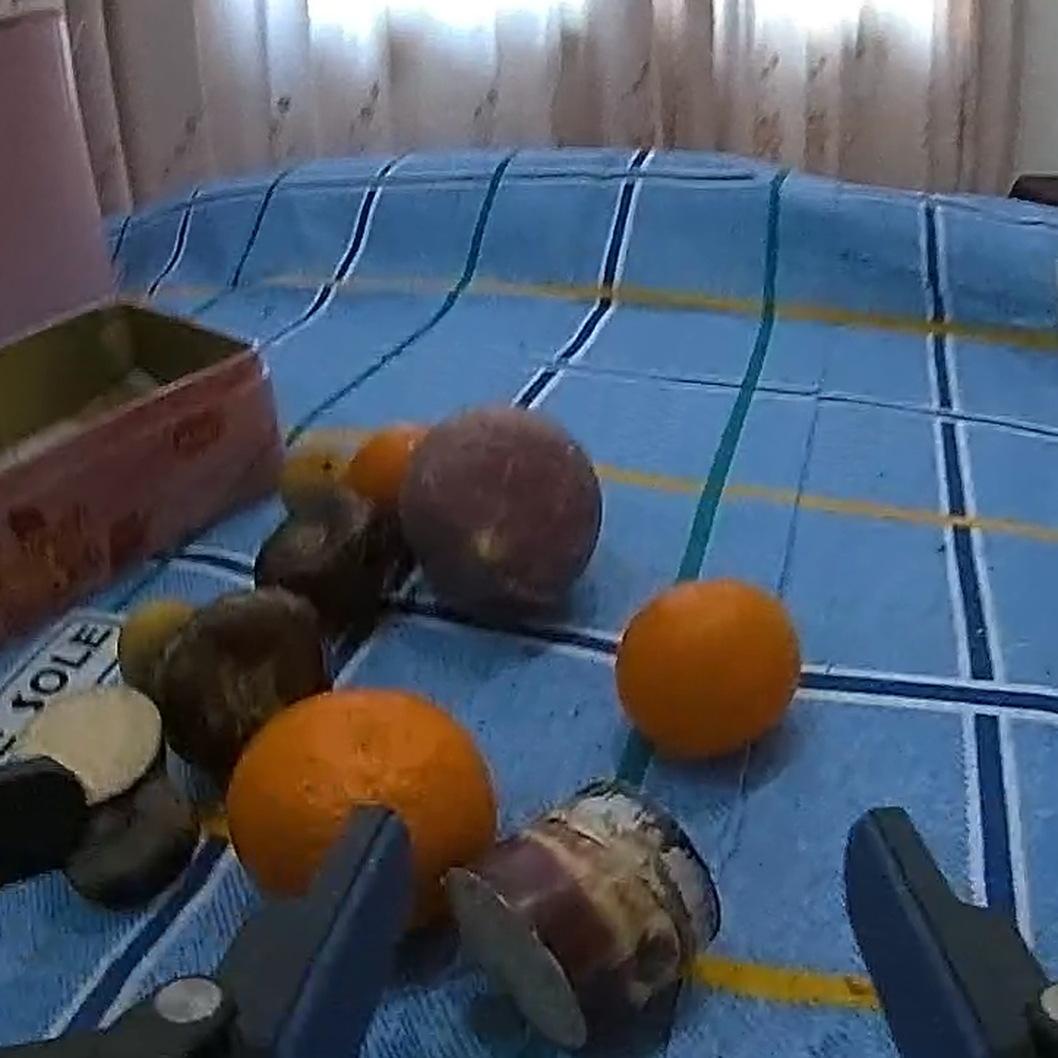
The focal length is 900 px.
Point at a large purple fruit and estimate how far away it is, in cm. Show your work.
Position in the image: (504, 511)
Endpoints: (501, 407), (501, 616)
Apparent size = 616 − 407 = 209 px
Physical size ≈ 5.0 cm
Depth = focal length × physical size / apparent size = 900 × 5.0 / 209 = 21.5 cm
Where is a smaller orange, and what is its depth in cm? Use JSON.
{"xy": [373, 471], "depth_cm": 23.8}
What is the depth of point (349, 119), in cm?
109.9
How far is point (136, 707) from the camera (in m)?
0.16
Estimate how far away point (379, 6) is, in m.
1.06
